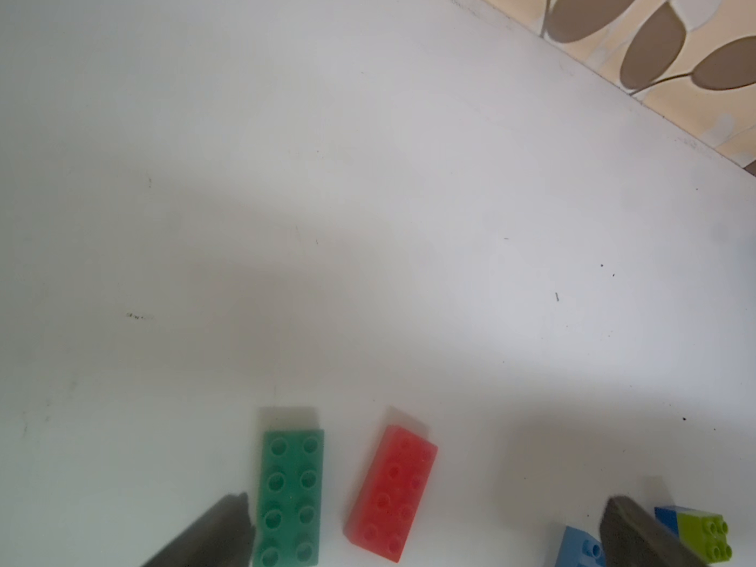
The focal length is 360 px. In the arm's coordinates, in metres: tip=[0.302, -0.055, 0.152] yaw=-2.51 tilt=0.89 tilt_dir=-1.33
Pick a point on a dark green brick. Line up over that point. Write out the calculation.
Dark green brick: pixel (289, 500)
Where the gripper would land: (324, 474)
Gap right in the picture ≈ -0.021 m
Gap up in the picture ≈ -0.010 m
Picture right, in the arm's axes = (cos(yaw), sin(yaw)) = (cos(-2.51), sin(-2.51)) = (-0.807, -0.590)
Picture up, in the arm's axes = (-sin(yaw), cos(yaw)) = (0.590, -0.807)
Move = gap right × picture right + gap up × picture up = -0.021 × (-0.807, -0.590) + (-0.010) × (0.590, -0.807) = (0.011, 0.020) m
Goal = tip + move = (0.302, -0.055) + (0.011, 0.020) = (0.313, -0.035) m
Distance to move = √(0.011² + 0.020²) = 0.023 m
Lined up already (within 0.02 m)? 0.023 ≥ 0.02, so no
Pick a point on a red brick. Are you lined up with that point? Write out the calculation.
Red brick: pixel (393, 492)
Where the gripper would land: (324, 474)
Gap right in the picture ≈ 0.036 m
Gap up in the picture ≈ -0.009 m
Picture right, in the arm's axes = (cos(yaw), sin(yaw)) = (cos(-2.51), sin(-2.51)) = (-0.807, -0.590)
Picture up, in the arm's axes = (-sin(yaw), cos(yaw)) = (0.590, -0.807)
Move = gap right × picture right + gap up × picture up = 0.036 × (-0.807, -0.590) + (-0.009) × (0.590, -0.807) = (-0.034, -0.014) m
Goal = tip + move = (0.302, -0.055) + (-0.034, -0.014) = (0.268, -0.069) m
Distance to move = √((-0.034)² + (-0.014)²) = 0.037 m
Lined up (within 0.02 m)? 0.037 ≥ 0.02, so no
